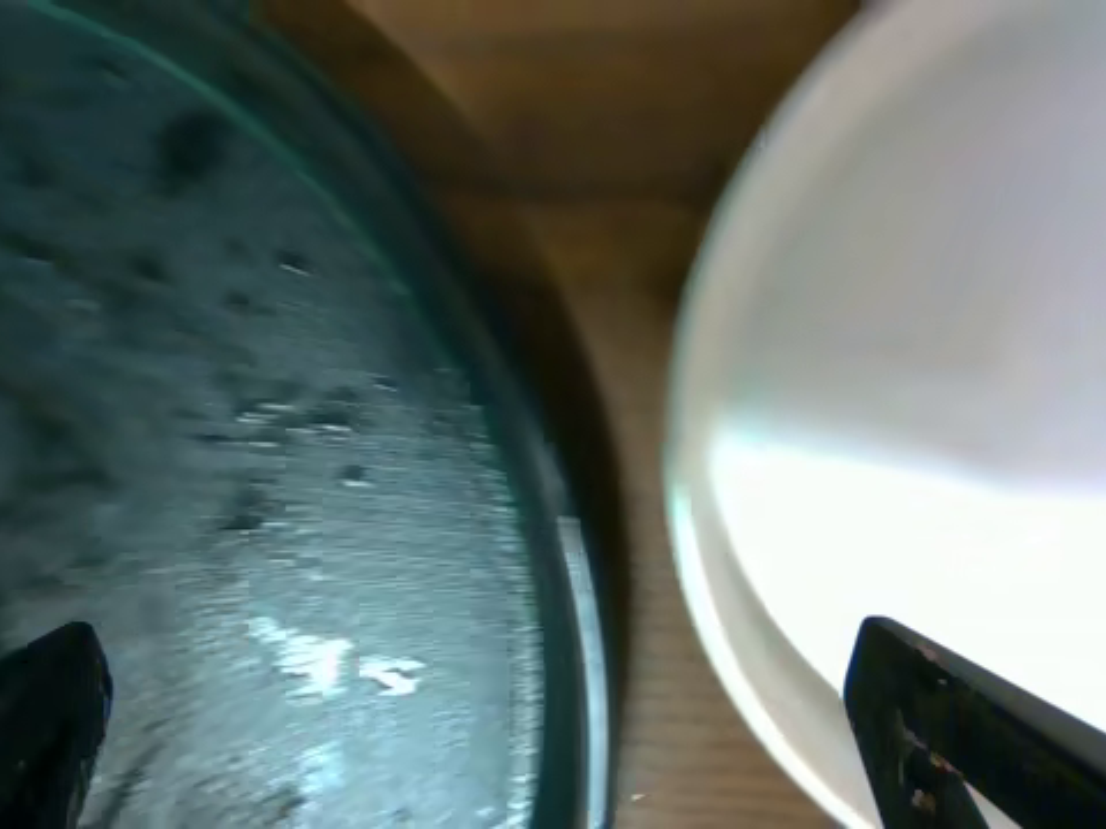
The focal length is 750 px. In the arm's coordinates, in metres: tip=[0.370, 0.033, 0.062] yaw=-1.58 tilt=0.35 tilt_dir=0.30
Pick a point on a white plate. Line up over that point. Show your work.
White plate: at (952, 394)
Spot straight below the gripper: (499, 537)
Offset right in the image ~ 0.091 m
Offset up in the image ~ 0.034 m
Image right, in the arm's axes = (cos(yaw), sin(yaw)) = (cos(-1.58), sin(-1.58)) = (-0.009, -1.000)
Image up, in the arm's axes = (-sin(yaw), cos(yaw)) = (1.000, -0.009)
Move = offset right * image right + offset up * image up = 0.091 * (-0.009, -1.000) + 0.034 * (1.000, -0.009) = (0.033, -0.091) m
Goal = tip + move = (0.370, 0.033) + (0.033, -0.091) = (0.403, -0.058) m
Length of the move = sqrt(0.033**2 + (-0.091)**2) = 0.097 m
Lined up to begin with (within 0.02 m)? 0.097 >= 0.02, so no
